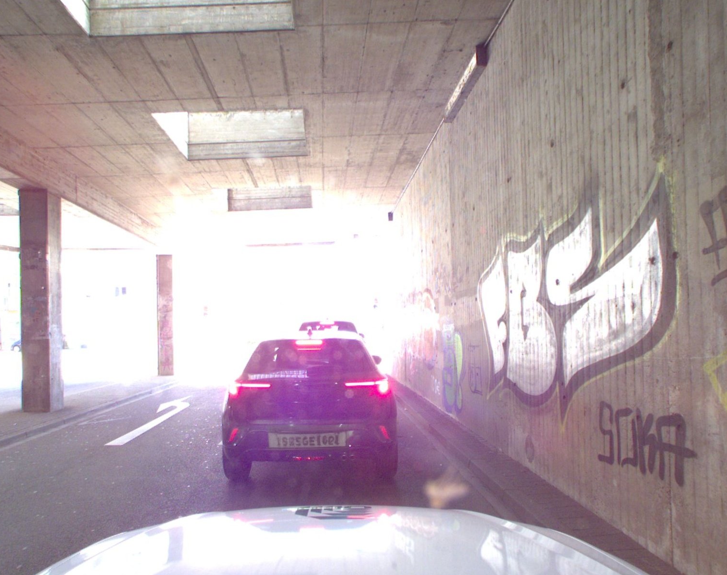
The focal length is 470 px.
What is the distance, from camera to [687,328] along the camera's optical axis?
110 inches

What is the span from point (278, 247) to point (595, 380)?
49.8 ft

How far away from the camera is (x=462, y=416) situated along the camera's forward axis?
7079 millimetres

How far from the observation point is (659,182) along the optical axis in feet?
9.96

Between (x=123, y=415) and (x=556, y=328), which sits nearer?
(x=556, y=328)

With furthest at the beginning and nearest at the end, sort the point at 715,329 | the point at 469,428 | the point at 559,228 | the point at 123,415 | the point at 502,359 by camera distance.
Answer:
the point at 123,415 → the point at 469,428 → the point at 502,359 → the point at 559,228 → the point at 715,329

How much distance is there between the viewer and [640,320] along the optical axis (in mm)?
3200

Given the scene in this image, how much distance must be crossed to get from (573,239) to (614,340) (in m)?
0.96

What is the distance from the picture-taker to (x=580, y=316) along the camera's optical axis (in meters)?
3.92

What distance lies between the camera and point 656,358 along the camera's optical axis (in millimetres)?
3010

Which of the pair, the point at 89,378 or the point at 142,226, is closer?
the point at 142,226

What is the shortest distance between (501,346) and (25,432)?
6753 millimetres

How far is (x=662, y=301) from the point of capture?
2984mm

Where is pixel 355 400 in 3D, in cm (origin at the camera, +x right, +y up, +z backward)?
(-9, -107, -438)

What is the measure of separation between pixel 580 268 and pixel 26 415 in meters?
8.70

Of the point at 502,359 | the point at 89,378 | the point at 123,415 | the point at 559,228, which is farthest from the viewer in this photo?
the point at 89,378

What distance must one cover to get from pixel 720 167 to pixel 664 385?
4.04ft

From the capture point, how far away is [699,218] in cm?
273

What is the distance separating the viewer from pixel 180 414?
822cm

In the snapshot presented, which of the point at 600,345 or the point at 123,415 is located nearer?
the point at 600,345

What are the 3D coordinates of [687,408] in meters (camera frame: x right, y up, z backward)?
(1.83, -0.69, -2.77)

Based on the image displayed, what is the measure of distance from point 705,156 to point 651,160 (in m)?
0.43

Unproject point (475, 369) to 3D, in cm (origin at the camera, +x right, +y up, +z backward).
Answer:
(152, -114, -649)
